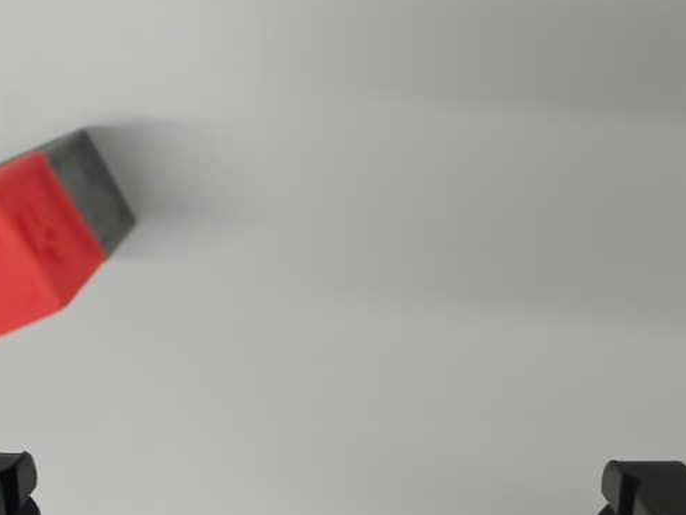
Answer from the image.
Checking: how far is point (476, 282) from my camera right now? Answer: I'd say 15.0 inches.
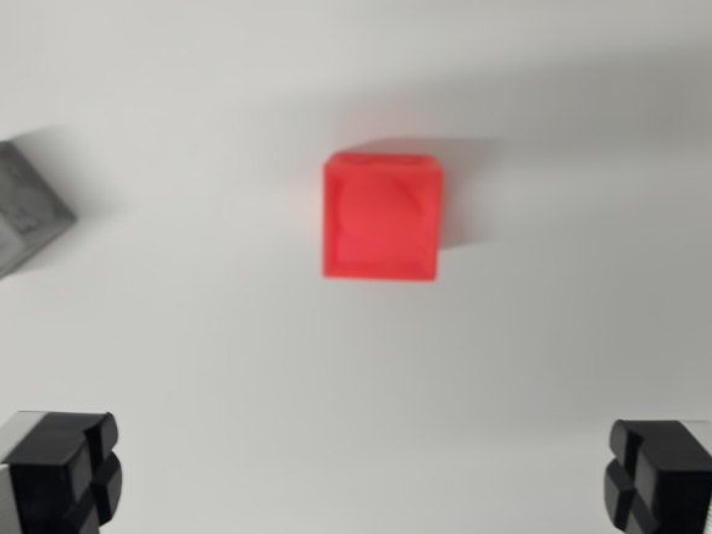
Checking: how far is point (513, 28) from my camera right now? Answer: I'd say 12.0 inches.
